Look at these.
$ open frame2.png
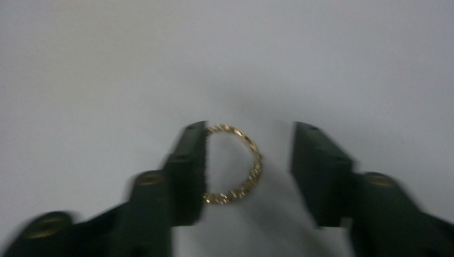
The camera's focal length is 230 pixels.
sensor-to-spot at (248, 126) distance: 135 mm
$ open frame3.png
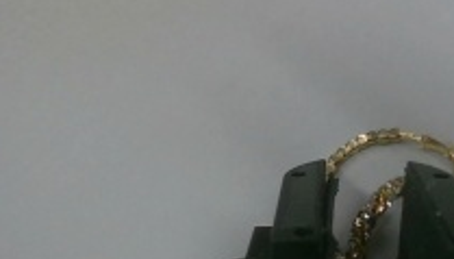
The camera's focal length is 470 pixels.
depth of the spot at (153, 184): 136 mm
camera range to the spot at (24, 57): 173 mm
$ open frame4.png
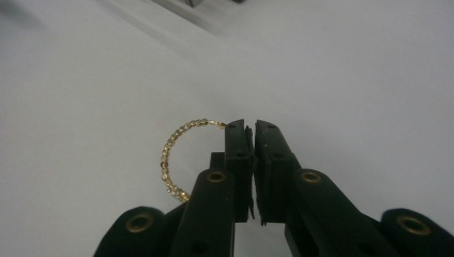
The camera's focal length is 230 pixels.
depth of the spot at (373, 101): 188 mm
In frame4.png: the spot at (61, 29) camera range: 245 mm
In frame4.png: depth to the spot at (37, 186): 167 mm
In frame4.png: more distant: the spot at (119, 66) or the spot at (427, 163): the spot at (119, 66)
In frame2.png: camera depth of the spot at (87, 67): 171 mm
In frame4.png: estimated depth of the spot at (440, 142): 169 mm
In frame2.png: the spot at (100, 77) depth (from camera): 165 mm
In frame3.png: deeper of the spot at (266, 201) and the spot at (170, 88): the spot at (170, 88)
